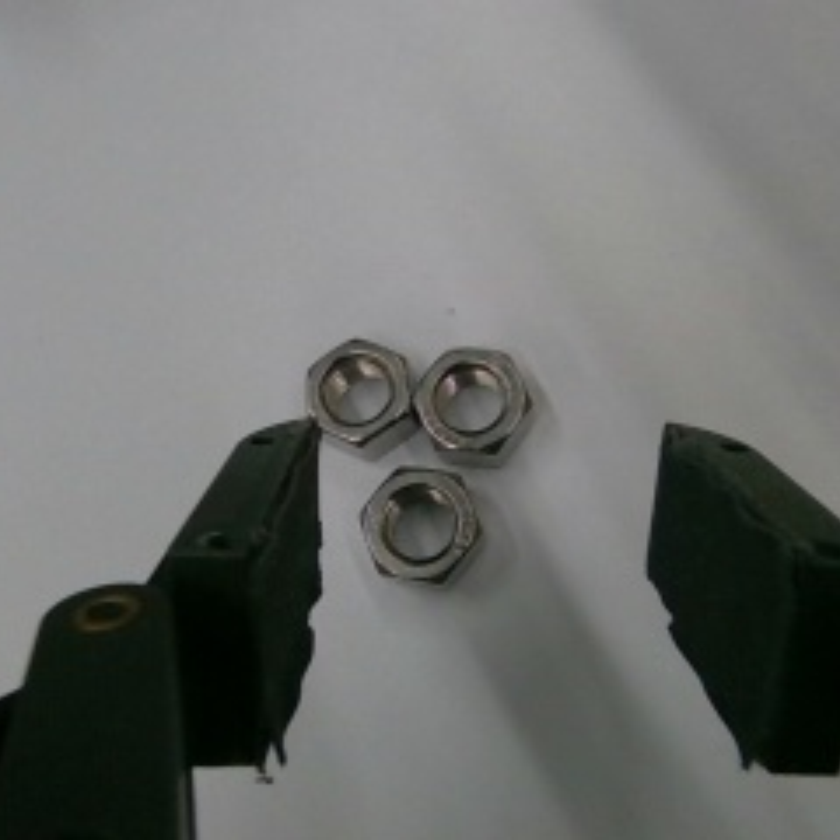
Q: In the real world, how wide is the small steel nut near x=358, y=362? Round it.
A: 2 centimetres
